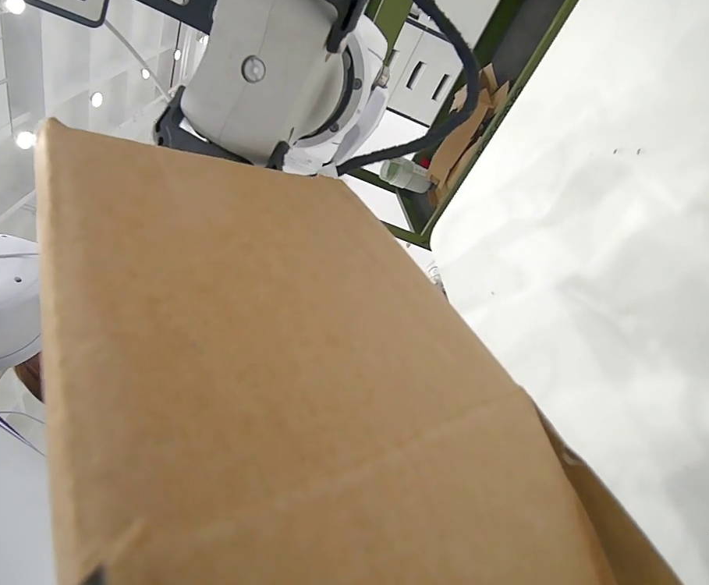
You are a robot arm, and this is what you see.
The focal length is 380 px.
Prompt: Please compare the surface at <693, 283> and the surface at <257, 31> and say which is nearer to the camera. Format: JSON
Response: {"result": "surface at <257, 31>"}

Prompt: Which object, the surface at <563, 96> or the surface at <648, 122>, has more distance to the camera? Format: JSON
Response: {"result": "surface at <563, 96>"}

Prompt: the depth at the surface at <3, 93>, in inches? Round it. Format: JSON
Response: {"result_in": 127}

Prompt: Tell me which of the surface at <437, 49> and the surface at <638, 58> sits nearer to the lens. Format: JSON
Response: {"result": "surface at <638, 58>"}

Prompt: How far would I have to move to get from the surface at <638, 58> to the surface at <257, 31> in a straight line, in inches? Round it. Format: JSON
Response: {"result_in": 14}

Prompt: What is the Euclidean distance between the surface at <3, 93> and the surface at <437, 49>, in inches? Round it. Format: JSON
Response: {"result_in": 177}

